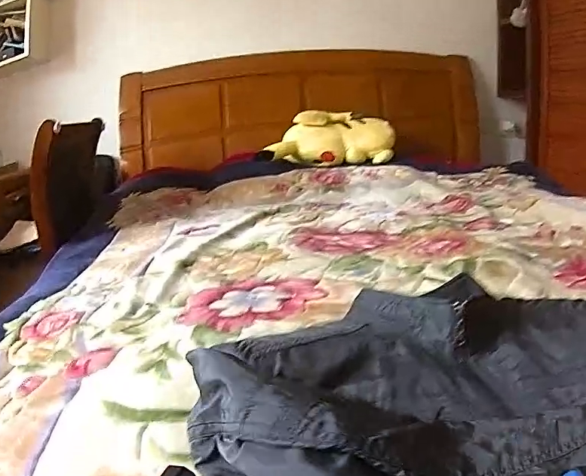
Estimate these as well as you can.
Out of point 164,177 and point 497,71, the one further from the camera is point 497,71.
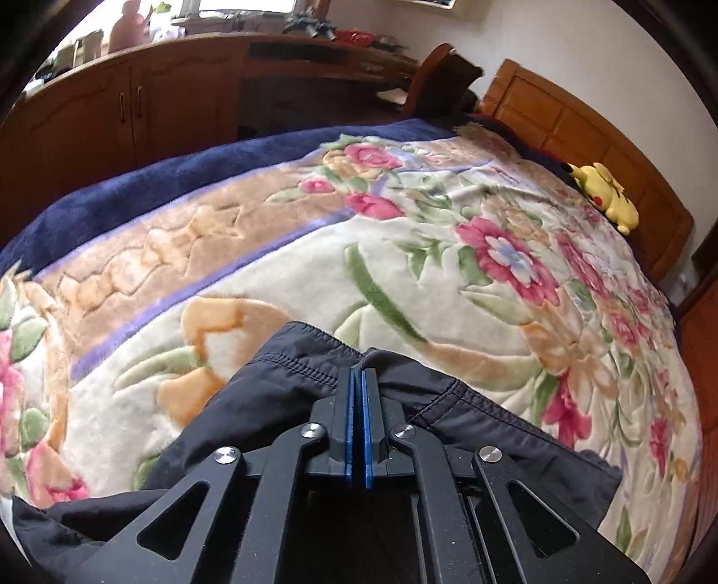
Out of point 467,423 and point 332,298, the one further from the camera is point 332,298.
